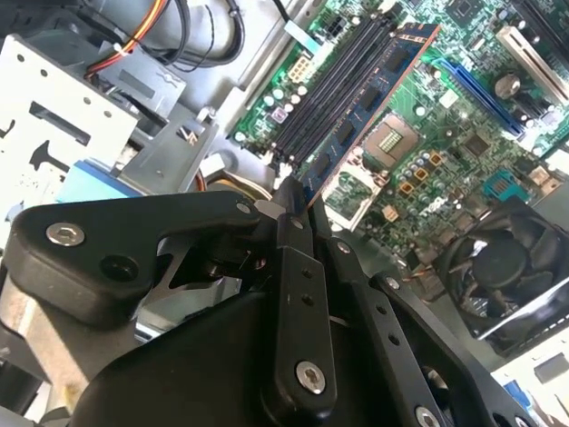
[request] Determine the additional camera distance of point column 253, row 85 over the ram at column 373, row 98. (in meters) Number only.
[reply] 0.177
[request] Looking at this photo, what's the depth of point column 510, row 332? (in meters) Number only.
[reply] 0.255
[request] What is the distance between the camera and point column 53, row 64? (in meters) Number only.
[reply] 0.159
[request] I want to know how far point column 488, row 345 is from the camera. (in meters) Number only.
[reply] 0.269
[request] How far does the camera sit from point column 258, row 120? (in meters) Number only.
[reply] 0.319
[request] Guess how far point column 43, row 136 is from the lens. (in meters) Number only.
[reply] 0.176
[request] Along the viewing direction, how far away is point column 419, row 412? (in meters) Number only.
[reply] 0.064
